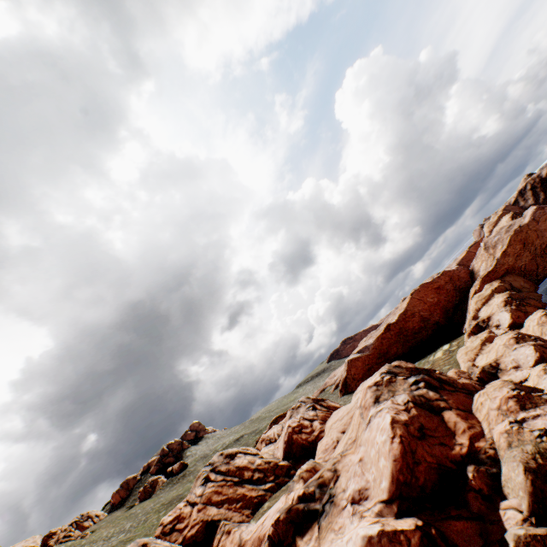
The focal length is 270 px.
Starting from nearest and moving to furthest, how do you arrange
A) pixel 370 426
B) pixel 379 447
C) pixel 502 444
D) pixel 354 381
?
pixel 502 444, pixel 379 447, pixel 370 426, pixel 354 381

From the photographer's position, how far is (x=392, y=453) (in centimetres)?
1641

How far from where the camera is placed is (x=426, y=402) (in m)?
20.2

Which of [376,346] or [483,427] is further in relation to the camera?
[376,346]

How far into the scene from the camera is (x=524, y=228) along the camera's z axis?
41.7 metres

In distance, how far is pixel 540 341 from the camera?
24.3 m

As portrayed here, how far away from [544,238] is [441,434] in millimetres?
40527

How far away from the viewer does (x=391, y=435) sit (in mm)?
17312

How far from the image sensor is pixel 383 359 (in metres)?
56.2

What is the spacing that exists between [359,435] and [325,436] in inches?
536

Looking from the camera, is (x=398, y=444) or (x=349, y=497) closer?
(x=398, y=444)

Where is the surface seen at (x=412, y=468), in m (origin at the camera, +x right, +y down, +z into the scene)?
(8.02, 11.27, 15.79)

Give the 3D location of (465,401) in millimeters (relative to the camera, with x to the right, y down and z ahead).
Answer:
(14218, 9468, 20266)

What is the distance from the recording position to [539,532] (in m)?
11.1

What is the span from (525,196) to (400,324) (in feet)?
178

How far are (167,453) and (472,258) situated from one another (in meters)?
101

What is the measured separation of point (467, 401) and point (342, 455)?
1132 centimetres

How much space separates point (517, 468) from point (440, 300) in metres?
51.3

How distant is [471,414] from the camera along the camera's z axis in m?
18.6

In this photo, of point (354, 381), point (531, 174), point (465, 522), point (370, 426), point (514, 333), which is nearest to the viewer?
point (465, 522)

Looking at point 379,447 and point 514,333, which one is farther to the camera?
point 514,333

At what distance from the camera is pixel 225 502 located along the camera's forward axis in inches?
1227

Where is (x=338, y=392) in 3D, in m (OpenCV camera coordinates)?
(14.21, 25.91, 59.44)
